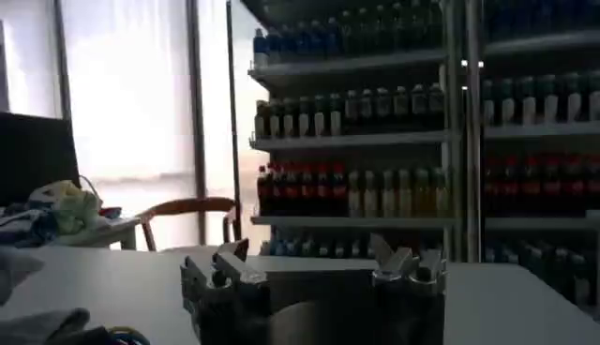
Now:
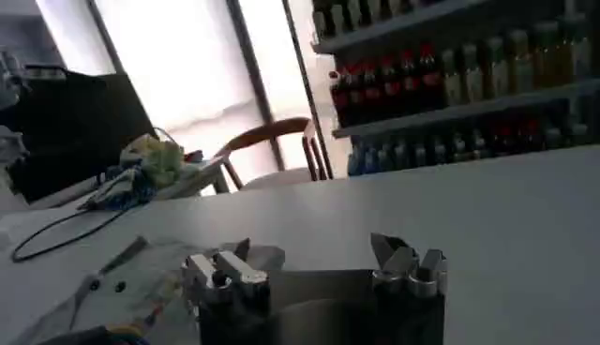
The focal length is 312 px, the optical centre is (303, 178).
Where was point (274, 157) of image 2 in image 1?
[198, 230]
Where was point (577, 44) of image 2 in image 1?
[439, 191]
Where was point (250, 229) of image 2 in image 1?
[129, 282]
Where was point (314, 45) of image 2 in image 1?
[251, 141]
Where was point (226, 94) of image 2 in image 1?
[167, 161]
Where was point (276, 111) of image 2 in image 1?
[210, 187]
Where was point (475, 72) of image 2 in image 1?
[372, 194]
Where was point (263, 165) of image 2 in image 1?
[185, 236]
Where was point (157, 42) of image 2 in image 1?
[115, 100]
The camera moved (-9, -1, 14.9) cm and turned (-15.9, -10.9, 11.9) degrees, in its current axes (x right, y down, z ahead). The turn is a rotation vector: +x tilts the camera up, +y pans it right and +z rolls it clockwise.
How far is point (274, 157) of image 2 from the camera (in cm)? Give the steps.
Match in image 1: (198, 230)
Lens distortion: small
Corrected for the turn = (198, 230) rotated by (15.9, 10.9, -11.9) degrees = (265, 156)
Disparity in x = 265 - 274 = -9 px, too small to triangulate
Depth ≈ 223.3 cm
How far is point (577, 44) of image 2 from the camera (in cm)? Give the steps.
Match in image 1: (439, 191)
Lens distortion: small
Corrected for the turn = (439, 191) rotated by (15.9, 10.9, -11.9) degrees = (515, 59)
Disparity in x = 515 - 577 = -62 px
Pixels from centre = 515 - 303 = 212 px
Depth = (focal length × move right - pixels from centre × move ahead) / disparity = (312 × (-9) - 212 × 14.9) / (-62) = (-2808 - 3158.8) / (-62) = -5966.8 / (-62) = 96.2 cm
